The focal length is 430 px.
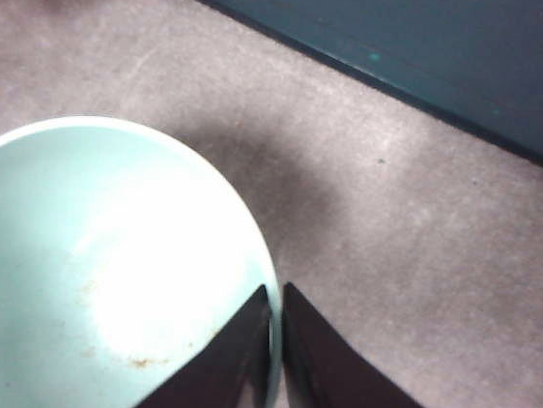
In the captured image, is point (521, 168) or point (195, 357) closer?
point (195, 357)

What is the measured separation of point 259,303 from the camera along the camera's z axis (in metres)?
0.108

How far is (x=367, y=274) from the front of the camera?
0.160 m

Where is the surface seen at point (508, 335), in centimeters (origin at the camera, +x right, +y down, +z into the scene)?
(8.1, 4.5, 15.1)

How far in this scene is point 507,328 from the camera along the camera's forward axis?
0.496 feet

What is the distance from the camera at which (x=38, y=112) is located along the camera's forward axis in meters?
0.189

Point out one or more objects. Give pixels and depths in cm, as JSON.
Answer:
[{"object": "bowl", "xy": [83, 282], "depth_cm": 16.9}]

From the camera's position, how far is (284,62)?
0.176m

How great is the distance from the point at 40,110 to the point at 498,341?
7.94 inches

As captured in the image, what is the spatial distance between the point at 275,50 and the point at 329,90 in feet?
0.093

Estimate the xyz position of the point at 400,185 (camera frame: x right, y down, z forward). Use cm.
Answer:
(4.8, -0.7, 16.3)

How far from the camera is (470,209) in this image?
0.519 ft

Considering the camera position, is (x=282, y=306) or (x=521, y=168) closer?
(x=282, y=306)

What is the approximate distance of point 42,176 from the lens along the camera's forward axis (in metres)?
0.143

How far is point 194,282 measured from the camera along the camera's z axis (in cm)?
16.5

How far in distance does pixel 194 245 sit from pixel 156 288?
2.3 cm

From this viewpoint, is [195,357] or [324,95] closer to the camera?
[195,357]

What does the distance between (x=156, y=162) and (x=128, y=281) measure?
56 mm
